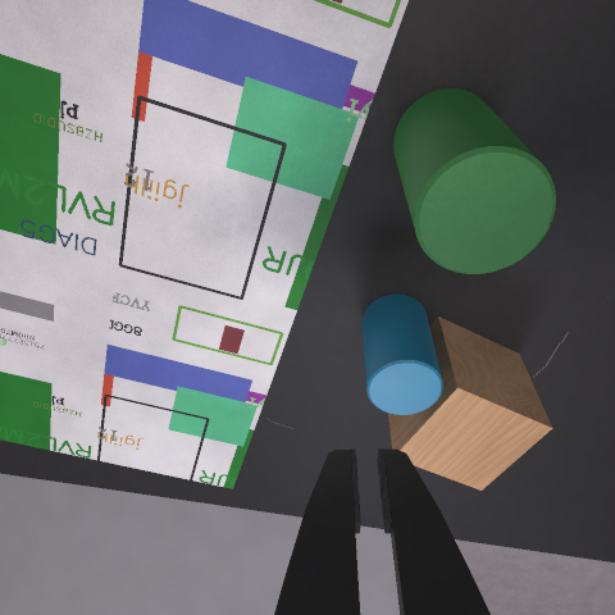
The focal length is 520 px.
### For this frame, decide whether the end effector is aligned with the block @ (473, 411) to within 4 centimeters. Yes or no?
No.

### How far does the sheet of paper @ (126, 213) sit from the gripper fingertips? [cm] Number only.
17

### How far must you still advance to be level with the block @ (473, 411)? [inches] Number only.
3

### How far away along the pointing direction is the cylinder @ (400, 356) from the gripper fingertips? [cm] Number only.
9

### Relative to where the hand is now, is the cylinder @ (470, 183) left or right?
right

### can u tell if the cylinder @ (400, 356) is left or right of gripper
right

